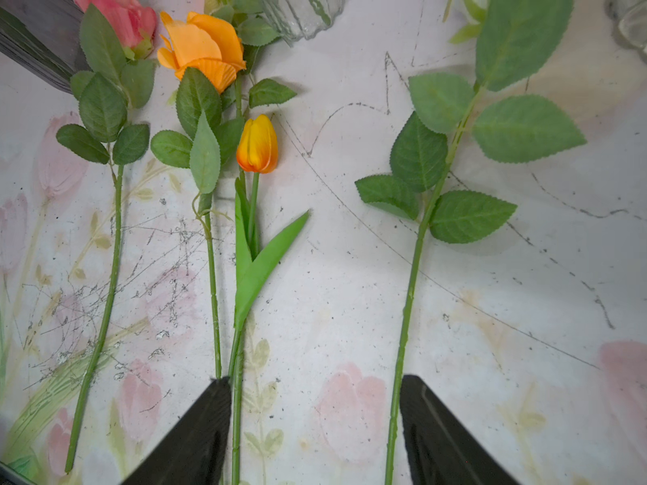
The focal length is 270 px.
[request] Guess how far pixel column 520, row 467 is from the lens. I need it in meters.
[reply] 0.181
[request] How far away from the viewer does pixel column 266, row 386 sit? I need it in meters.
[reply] 0.235
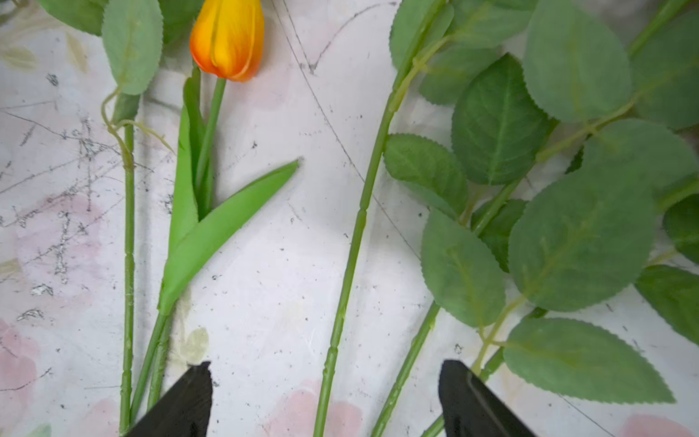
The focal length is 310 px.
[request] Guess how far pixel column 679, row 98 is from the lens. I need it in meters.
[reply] 0.139
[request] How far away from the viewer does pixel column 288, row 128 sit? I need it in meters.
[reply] 0.169
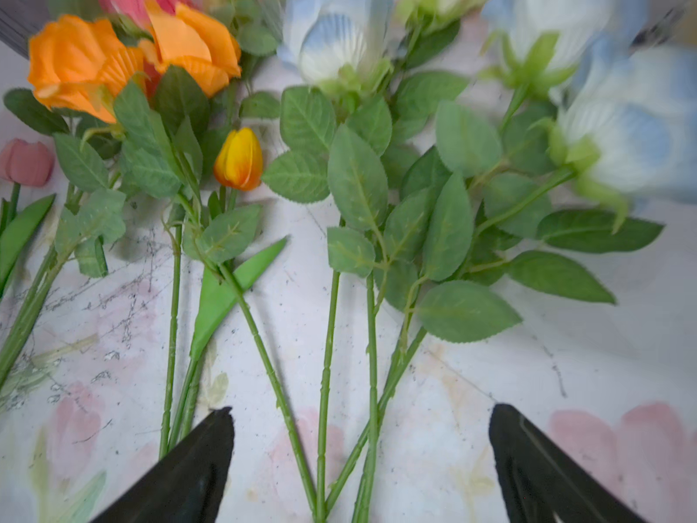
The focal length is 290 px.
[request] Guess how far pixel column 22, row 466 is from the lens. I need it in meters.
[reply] 0.281
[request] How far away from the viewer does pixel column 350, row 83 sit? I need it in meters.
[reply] 0.185
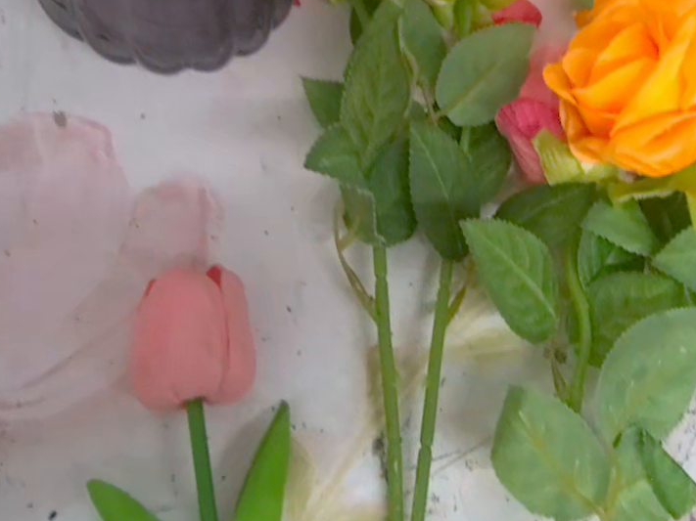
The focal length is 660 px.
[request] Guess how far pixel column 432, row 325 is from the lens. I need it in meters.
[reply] 0.262
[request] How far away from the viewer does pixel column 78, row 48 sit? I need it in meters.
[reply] 0.282
